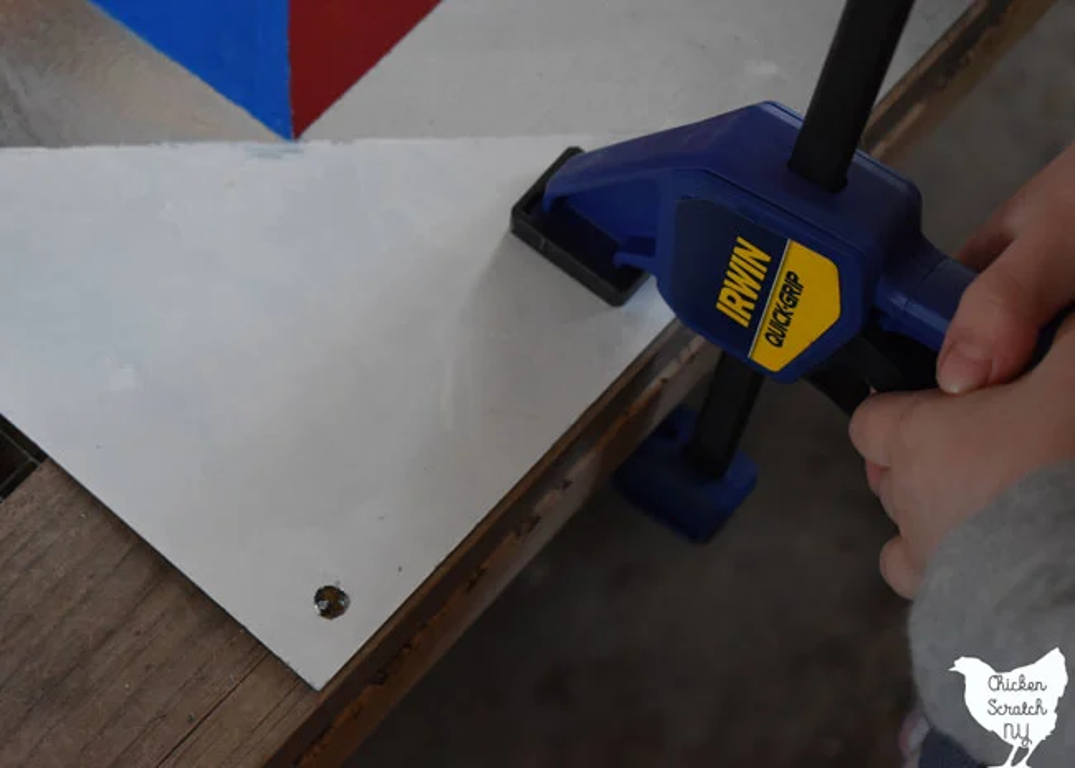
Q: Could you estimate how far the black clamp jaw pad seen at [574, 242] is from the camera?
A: That's 48.7cm.
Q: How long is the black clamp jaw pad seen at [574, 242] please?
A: I make the black clamp jaw pad seen at [574, 242] about 4.2cm.
